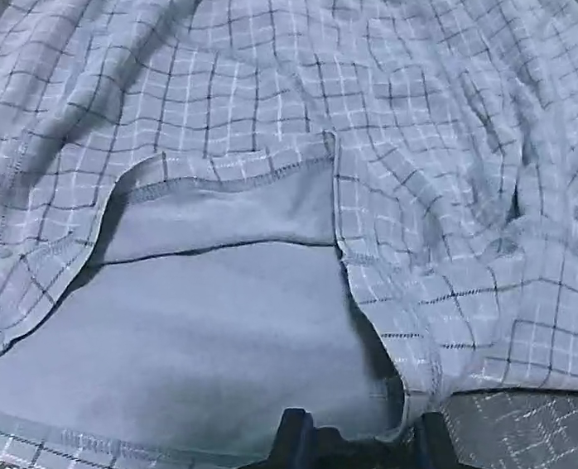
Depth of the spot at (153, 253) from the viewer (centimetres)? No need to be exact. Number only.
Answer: 16
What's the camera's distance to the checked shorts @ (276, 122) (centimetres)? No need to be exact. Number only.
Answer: 18
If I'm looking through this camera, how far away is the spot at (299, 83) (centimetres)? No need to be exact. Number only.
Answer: 20
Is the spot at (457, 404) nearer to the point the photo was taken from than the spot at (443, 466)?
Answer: No.
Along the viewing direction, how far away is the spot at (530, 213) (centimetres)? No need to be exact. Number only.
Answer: 18
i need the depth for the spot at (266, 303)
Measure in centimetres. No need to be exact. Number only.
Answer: 16
